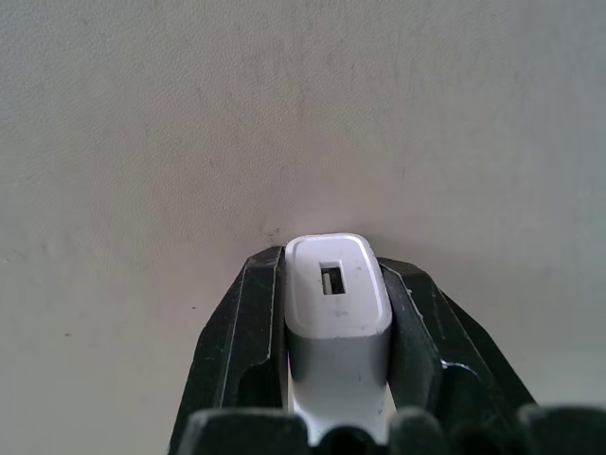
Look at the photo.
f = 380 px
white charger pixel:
x=336, y=312
